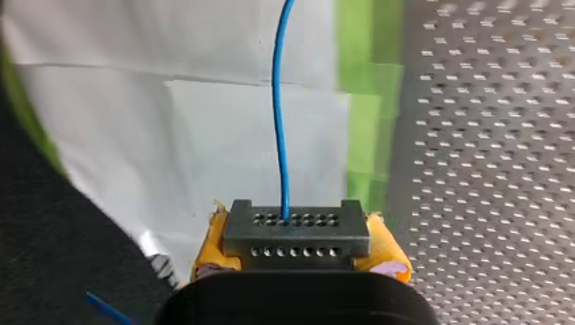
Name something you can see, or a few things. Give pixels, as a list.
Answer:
- cable (277, 102)
- connector (296, 228)

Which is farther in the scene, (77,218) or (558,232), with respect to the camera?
(77,218)

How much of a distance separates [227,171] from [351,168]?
150mm

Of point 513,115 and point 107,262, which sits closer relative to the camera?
point 513,115

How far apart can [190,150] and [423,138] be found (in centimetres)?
25.6

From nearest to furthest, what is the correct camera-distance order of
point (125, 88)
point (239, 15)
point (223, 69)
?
point (239, 15) → point (223, 69) → point (125, 88)

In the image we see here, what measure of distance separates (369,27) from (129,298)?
483 millimetres

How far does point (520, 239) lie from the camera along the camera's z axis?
15.24 inches

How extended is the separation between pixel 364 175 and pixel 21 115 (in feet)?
1.404

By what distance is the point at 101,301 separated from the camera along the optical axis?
1.727 ft

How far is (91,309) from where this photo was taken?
52.2 centimetres

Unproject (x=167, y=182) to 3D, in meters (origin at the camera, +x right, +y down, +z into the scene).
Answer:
(-0.154, 0.010, 0.517)

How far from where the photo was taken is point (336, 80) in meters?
0.355

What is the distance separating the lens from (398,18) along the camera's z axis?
313mm

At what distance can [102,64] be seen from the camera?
44.2 cm

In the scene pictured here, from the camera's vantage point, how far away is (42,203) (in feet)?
1.696

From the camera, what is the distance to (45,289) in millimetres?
485

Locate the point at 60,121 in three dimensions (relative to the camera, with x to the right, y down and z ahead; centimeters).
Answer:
(-28.0, -6.5, 50.1)
